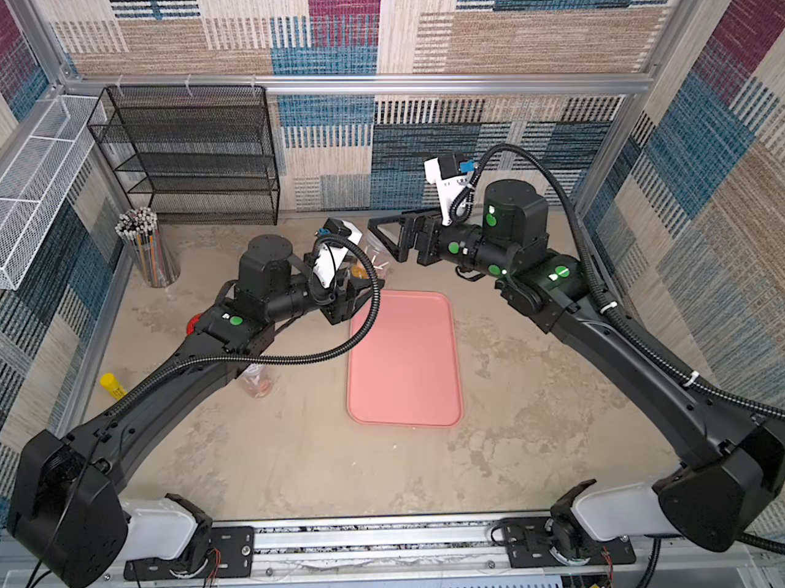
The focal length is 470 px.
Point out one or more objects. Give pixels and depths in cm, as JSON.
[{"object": "black wire shelf rack", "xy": [182, 154], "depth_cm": 111.8}, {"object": "cup of coloured pencils", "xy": [161, 267], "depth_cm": 104.7}]
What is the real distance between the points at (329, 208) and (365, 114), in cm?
29.7
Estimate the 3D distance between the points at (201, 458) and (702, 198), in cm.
103.0
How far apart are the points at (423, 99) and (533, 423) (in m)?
0.704
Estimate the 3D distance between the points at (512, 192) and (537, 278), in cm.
10.2
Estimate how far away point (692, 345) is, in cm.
88.4
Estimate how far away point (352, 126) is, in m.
1.079
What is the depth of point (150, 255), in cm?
101.2
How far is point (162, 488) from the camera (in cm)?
82.0
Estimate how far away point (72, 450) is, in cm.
43.1
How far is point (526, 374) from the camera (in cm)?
94.5
